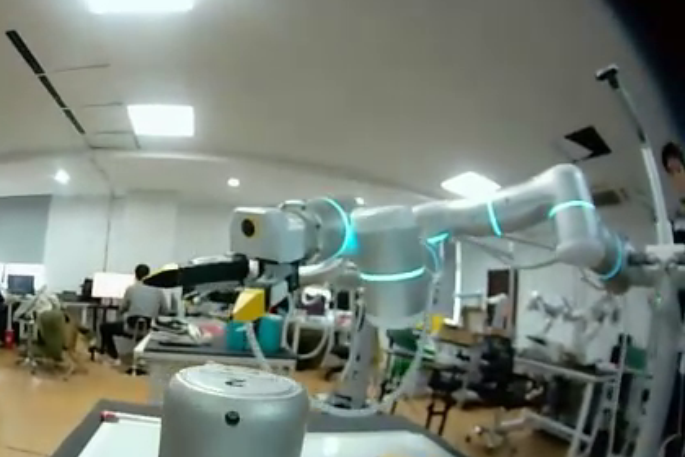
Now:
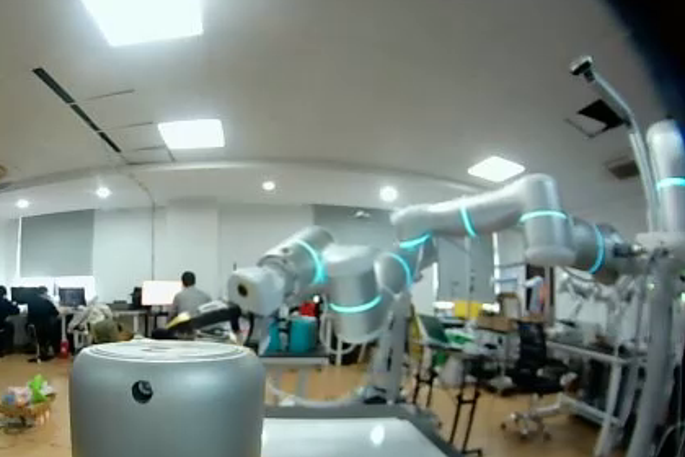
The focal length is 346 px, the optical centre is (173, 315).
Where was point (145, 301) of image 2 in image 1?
[96, 293]
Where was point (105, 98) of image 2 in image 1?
[76, 71]
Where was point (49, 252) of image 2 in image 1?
[1, 236]
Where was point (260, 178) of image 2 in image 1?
[225, 174]
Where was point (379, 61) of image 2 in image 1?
[370, 61]
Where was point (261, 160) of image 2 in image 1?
[229, 155]
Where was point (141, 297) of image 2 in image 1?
[91, 289]
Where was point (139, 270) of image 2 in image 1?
[91, 260]
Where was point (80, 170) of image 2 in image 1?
[41, 151]
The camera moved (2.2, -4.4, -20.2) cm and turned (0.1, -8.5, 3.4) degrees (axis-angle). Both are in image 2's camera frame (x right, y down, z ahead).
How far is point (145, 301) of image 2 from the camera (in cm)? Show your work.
Match in image 1: (96, 293)
Lens distortion: small
Corrected for the turn = (96, 293) rotated by (-0.1, 8.5, -3.4) degrees = (147, 297)
Parallax in y = 297 - 301 = -4 px, too small to triangulate
Estimated depth ≈ 496.3 cm
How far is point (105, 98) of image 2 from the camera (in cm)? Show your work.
Match in image 1: (76, 71)
Lens distortion: too large to triangulate
Estimated depth ≈ 238.5 cm
